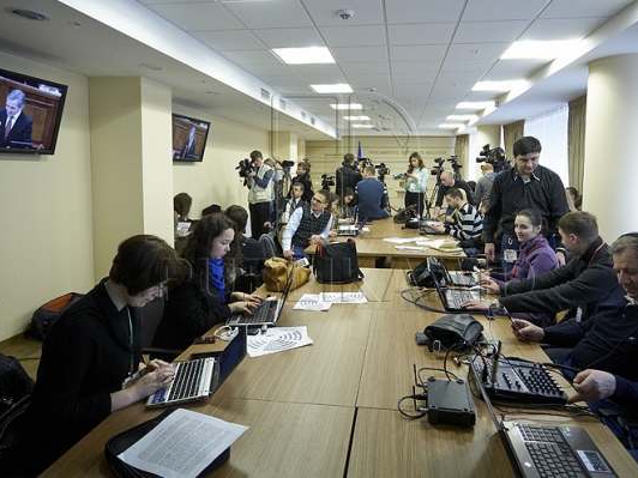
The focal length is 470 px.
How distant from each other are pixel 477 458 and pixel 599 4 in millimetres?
3647

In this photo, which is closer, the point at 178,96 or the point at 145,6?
the point at 145,6

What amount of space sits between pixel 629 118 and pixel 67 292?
18.0 feet

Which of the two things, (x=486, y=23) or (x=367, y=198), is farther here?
(x=367, y=198)

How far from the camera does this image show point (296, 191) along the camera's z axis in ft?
17.9

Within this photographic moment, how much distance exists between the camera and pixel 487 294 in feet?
8.47

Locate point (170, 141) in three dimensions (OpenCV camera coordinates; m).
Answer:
(-1.63, -1.08, 5.31)

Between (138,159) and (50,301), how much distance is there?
1.53 m

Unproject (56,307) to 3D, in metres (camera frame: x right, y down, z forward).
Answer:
(-2.26, 0.59, 4.22)

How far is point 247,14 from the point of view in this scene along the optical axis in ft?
12.3

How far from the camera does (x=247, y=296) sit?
7.98 feet

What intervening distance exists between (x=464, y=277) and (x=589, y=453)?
1847 millimetres

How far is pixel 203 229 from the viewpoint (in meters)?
2.37

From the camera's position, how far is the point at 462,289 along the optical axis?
2613 millimetres

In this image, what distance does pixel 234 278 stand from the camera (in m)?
2.72

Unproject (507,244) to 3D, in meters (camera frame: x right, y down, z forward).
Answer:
(1.49, 0.05, 3.59)

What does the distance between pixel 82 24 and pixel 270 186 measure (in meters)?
5.21

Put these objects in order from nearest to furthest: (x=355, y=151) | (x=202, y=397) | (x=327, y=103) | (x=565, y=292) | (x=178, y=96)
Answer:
(x=202, y=397), (x=565, y=292), (x=178, y=96), (x=327, y=103), (x=355, y=151)

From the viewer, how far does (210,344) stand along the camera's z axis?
188cm

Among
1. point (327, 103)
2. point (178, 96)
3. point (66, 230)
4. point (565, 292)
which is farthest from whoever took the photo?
point (327, 103)

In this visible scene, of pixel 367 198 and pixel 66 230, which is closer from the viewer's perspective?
pixel 66 230

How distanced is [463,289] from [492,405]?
52.8 inches

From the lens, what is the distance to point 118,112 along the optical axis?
4.74m
